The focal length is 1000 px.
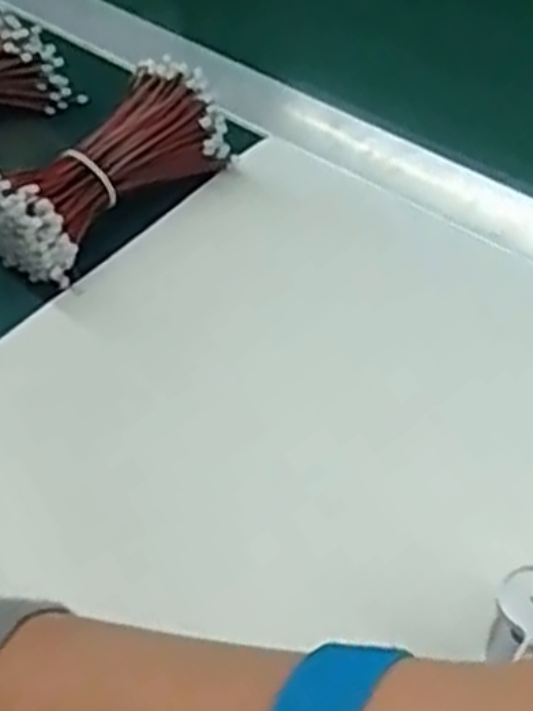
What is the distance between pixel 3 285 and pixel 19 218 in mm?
44

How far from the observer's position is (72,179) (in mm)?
460

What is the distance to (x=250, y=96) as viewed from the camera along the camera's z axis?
0.547 m

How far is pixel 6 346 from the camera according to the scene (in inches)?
17.73

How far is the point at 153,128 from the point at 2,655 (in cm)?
29.1

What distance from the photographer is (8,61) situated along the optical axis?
0.537 metres

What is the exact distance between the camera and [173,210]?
49.5cm

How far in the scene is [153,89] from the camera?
0.480 m

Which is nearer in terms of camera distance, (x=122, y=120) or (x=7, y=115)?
(x=122, y=120)

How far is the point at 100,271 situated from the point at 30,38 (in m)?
0.153

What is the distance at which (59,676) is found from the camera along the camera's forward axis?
242mm

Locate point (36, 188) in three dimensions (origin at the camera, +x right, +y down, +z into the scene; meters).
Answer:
(-0.102, -0.074, 0.446)

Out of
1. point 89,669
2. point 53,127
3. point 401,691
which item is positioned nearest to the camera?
point 401,691

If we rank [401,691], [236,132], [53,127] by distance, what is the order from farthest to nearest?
1. [53,127]
2. [236,132]
3. [401,691]

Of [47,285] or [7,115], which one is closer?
[47,285]

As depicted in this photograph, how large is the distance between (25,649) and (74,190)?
0.843 feet

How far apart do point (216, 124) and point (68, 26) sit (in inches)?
6.53

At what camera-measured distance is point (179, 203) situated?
0.497 metres

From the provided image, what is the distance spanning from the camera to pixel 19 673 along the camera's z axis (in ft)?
0.796

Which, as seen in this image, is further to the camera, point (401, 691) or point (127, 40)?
point (127, 40)

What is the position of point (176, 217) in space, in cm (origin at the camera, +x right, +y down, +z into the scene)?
(-4.4, -6.8, 49.3)

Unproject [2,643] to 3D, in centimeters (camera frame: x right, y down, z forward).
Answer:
(-6.4, 7.0, 24.9)

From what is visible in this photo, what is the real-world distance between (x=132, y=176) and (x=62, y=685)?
289 mm
